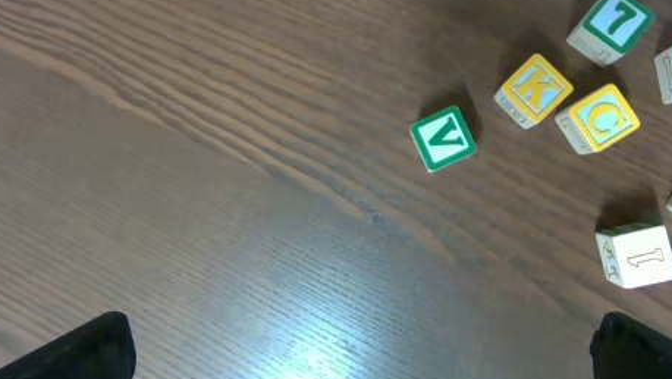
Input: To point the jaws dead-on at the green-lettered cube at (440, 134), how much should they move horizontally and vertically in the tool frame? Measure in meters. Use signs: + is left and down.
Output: -0.049, 0.031
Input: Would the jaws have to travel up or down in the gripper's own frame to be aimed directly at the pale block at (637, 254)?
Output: down
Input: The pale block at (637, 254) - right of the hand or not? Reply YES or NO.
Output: YES
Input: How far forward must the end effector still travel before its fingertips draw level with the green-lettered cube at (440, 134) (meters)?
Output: 0.191
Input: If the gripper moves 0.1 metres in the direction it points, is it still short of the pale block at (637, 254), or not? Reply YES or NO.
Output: YES
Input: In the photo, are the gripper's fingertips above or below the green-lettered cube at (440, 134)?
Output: below
